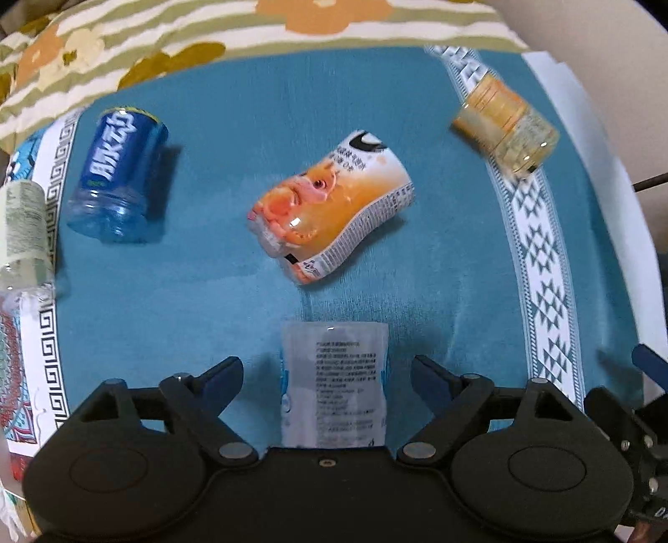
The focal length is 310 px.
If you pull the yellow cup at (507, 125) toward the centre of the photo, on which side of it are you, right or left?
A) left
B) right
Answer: A
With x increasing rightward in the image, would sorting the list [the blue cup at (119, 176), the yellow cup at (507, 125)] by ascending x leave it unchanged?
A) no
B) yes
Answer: B
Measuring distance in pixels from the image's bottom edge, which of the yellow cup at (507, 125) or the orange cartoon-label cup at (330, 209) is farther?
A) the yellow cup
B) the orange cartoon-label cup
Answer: A
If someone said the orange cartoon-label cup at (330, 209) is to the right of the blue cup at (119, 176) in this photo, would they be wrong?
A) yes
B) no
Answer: B
